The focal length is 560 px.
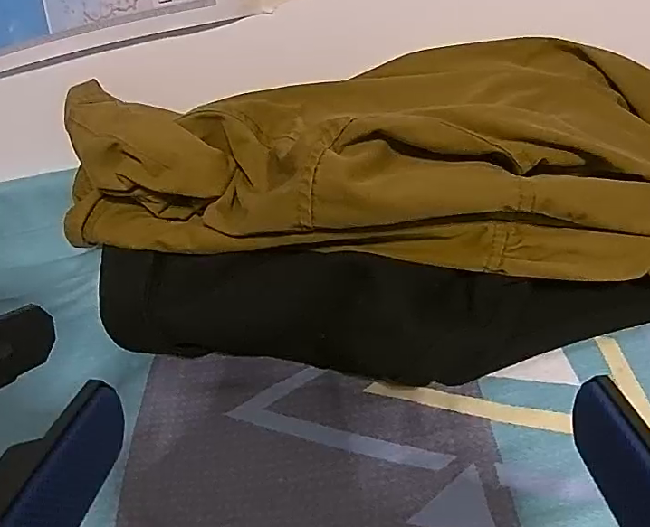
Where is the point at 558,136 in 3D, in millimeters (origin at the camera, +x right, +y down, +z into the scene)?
(117, -63, 258)

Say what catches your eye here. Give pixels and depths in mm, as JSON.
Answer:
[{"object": "olive-green garment", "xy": [434, 179], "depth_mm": 252}, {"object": "folded black garment", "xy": [388, 324], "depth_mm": 239}]

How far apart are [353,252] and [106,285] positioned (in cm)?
14.3

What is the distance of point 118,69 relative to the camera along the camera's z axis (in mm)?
362

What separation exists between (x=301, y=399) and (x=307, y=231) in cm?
7.9

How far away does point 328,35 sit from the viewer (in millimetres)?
354

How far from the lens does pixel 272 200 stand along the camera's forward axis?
26.8cm

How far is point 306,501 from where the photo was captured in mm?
206

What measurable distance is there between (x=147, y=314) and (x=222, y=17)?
8.03 inches

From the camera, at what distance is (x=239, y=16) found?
345 mm

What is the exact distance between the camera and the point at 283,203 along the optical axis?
263 millimetres

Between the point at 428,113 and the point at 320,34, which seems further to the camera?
the point at 320,34

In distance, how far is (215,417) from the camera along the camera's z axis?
0.807ft

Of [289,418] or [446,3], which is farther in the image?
[446,3]

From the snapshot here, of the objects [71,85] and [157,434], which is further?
[71,85]

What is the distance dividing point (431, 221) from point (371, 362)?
0.234 ft

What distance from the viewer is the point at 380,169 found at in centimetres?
25.8

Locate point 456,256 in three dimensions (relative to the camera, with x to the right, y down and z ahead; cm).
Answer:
(6.2, -0.3, 25.7)
